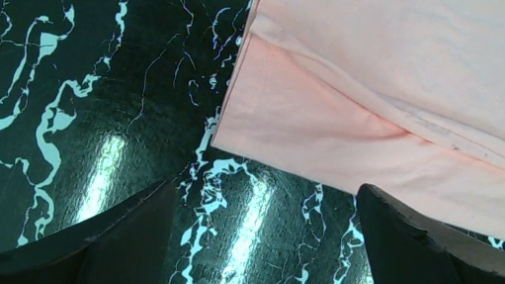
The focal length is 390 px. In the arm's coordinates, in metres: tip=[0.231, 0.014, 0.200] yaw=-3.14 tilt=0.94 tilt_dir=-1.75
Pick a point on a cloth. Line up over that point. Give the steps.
Cloth: pixel (411, 62)
Spot straight below the gripper: (214, 176)
Gap right in the image ≈ 0.192 m
Gap up in the image ≈ 0.114 m
Image right, in the arm's axes = (cos(yaw), sin(yaw)) = (cos(-3.14), sin(-3.14)) = (-1.000, -0.002)
Image up, in the arm's axes = (-sin(yaw), cos(yaw)) = (0.002, -1.000)
Move = gap right · image right + gap up · image up = 0.192 · (-1.000, -0.002) + 0.114 · (0.002, -1.000) = (-0.192, -0.114) m
New position = tip + move = (0.231, 0.014) + (-0.192, -0.114) = (0.039, -0.100) m
Distance to move = √((-0.192)² + (-0.114)²) = 0.223 m
Lined up before moving (within 0.02 m)? 0.223 ≥ 0.02, so no
